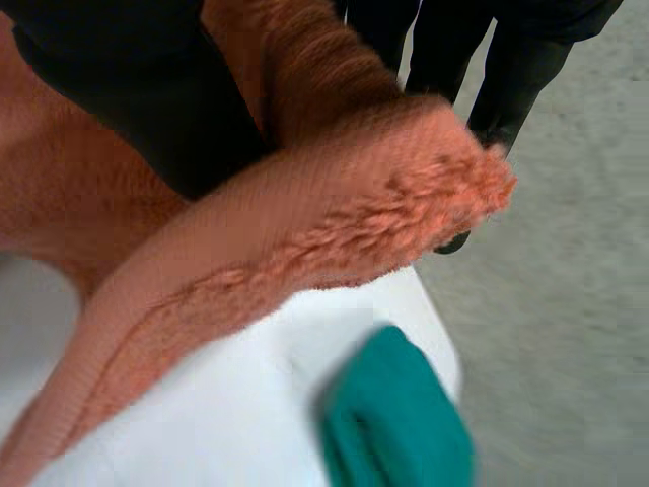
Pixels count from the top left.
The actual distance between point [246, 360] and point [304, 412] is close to seventy-one millimetres.
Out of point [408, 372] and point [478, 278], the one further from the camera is point [478, 278].
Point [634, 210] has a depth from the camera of five hundred twenty-eight millimetres.
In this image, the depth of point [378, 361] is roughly three hundred sixty-nine millimetres.
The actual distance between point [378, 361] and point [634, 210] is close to four hundred twenty-six millimetres.
